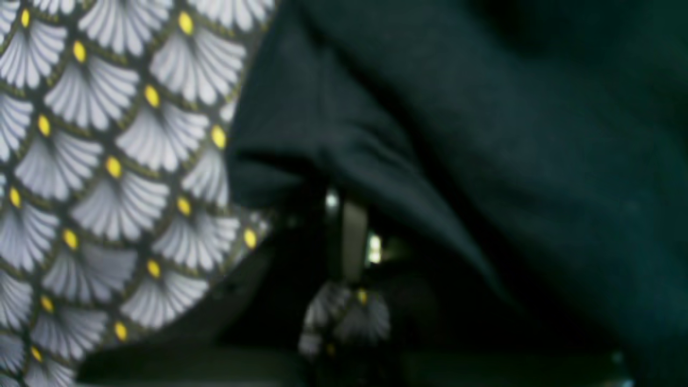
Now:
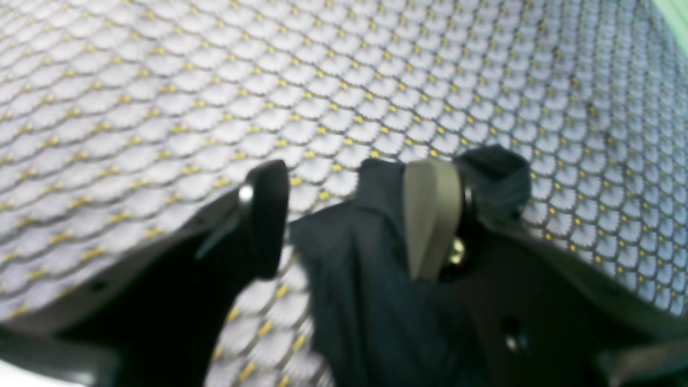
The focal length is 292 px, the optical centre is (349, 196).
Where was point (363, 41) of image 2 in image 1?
out of view
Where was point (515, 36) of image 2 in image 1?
out of view
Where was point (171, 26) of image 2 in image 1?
out of view
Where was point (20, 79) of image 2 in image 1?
out of view
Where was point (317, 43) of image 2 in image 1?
out of view
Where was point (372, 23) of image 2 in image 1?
out of view
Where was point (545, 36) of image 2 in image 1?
out of view
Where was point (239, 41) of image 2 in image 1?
out of view
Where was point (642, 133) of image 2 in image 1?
out of view
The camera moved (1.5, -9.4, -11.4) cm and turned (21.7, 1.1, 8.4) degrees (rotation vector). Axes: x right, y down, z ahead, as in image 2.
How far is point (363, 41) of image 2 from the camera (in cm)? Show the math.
Match in image 1: out of view, so can't triangulate
Estimated depth ≈ 30.5 cm
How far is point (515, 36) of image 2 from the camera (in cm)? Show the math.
Match in image 1: out of view, so can't triangulate
Estimated depth ≈ 34.1 cm
